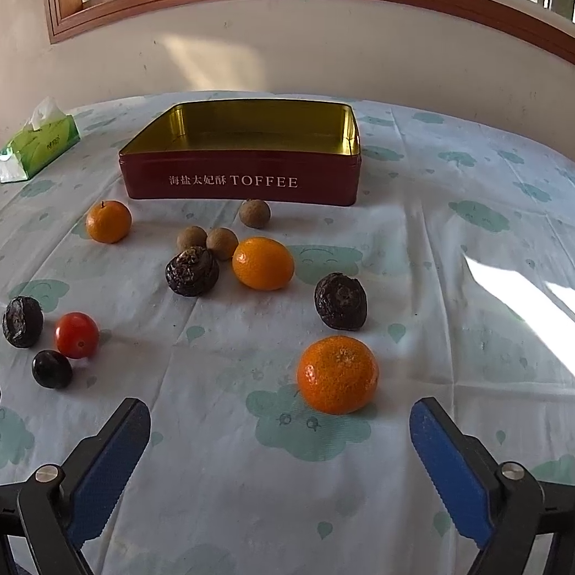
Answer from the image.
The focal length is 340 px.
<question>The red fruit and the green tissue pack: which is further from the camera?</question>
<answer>Looks like the green tissue pack.</answer>
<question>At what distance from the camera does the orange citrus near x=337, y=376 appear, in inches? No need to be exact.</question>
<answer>It's 6 inches away.</answer>
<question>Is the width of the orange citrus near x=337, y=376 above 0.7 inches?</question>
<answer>Yes.</answer>
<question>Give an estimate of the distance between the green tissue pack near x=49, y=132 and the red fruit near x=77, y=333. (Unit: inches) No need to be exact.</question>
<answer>The distance is about 17 inches.</answer>
